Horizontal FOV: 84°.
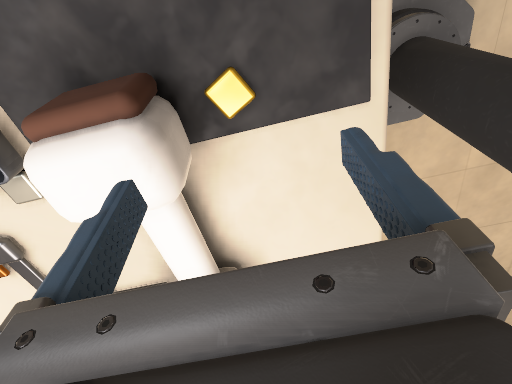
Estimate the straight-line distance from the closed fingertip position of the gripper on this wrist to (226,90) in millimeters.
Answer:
116

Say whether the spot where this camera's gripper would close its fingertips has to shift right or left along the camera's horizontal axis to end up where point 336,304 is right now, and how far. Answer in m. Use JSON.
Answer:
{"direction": "right", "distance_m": 0.026}

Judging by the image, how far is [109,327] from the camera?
0.212ft

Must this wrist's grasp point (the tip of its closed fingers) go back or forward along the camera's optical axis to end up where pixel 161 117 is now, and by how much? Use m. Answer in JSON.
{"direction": "forward", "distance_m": 0.053}

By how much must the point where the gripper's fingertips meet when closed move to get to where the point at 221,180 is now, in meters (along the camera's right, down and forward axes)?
(-0.027, -0.001, 0.155)

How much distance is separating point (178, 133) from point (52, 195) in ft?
0.320

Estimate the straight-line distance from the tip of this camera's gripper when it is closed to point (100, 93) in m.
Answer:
0.117

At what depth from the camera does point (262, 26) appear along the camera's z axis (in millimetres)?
223

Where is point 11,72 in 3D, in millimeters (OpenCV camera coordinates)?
(-199, -97, 233)

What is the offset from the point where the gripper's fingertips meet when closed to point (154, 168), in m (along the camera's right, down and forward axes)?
(-0.059, -0.004, 0.040)

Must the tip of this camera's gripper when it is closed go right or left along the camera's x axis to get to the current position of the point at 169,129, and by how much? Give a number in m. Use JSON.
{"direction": "left", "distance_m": 0.054}

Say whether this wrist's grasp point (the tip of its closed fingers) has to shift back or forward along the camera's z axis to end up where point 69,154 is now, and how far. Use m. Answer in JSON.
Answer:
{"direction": "forward", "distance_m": 0.031}

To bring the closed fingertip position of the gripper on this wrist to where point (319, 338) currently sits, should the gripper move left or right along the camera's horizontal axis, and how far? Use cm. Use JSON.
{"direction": "right", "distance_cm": 2.2}

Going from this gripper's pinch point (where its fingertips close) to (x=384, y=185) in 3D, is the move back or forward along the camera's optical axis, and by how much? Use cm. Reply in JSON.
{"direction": "back", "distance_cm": 5.2}

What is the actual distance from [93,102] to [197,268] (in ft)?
0.667

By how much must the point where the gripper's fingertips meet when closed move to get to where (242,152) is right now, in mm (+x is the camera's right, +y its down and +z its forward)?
(-4, -29, 136)

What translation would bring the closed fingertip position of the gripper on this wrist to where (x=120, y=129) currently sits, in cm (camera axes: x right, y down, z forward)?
(-7.7, -2.9, 2.9)

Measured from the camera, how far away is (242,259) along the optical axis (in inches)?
15.08

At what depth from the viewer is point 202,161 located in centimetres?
29.4

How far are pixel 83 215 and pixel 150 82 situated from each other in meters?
0.112
